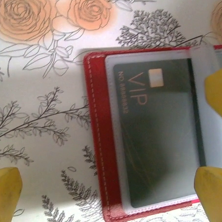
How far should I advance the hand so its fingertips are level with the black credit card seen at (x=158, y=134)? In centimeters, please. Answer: 2.7 cm
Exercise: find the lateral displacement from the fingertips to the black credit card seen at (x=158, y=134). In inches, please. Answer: 1.0 in right
